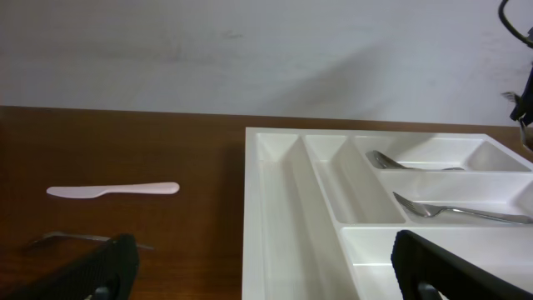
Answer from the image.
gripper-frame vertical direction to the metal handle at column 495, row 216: Down.
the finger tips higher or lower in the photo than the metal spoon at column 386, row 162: Lower.
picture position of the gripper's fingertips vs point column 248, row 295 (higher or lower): Higher.
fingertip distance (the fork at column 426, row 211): 35 cm.
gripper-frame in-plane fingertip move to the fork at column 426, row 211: Right by 22 cm, down by 16 cm.
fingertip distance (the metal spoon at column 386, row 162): 40 cm.
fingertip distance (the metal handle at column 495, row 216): 42 cm.
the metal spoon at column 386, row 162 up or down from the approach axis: Down.
